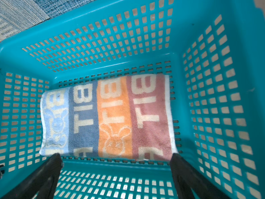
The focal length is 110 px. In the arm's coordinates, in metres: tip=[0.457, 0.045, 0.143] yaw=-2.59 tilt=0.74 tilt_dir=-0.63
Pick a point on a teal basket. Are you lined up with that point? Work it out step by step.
Teal basket: at (79, 37)
Where the gripper would land if lowered straight down: (136, 140)
Error right in the picture ≈ -0.075 m
Error up in the picture ≈ 0.158 m
Picture right, in the arm's axes = (cos(yaw), sin(yaw)) = (cos(-2.59), sin(-2.59)) = (-0.852, -0.524)
Picture up, in the arm's axes = (-sin(yaw), cos(yaw)) = (0.524, -0.852)
Move = error right * picture right + error up * picture up = -0.075 * (-0.852, -0.524) + 0.158 * (0.524, -0.852) = (0.147, -0.095) m
Target = tip + move = (0.457, 0.045) + (0.147, -0.095) = (0.604, -0.050) m
Length of the move = sqrt(0.147^2 + (-0.095)^2) = 0.175 m
Lined up (within 0.02 m)? 0.175 >= 0.02, so no
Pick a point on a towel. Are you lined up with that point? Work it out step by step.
Towel: at (106, 116)
Where the gripper would land if lowered straight down: (136, 140)
Error right in the picture ≈ -0.053 m
Error up in the picture ≈ 0.041 m
Picture right, in the arm's axes = (cos(yaw), sin(yaw)) = (cos(-2.59), sin(-2.59)) = (-0.852, -0.524)
Picture up, in the arm's axes = (-sin(yaw), cos(yaw)) = (0.524, -0.852)
Move = error right * picture right + error up * picture up = -0.053 * (-0.852, -0.524) + 0.041 * (0.524, -0.852) = (0.067, -0.007) m
Target = tip + move = (0.457, 0.045) + (0.067, -0.007) = (0.524, 0.038) m
Length of the move = sqrt(0.067^2 + (-0.007)^2) = 0.067 m
Lined up (within 0.02 m)? 0.067 >= 0.02, so no
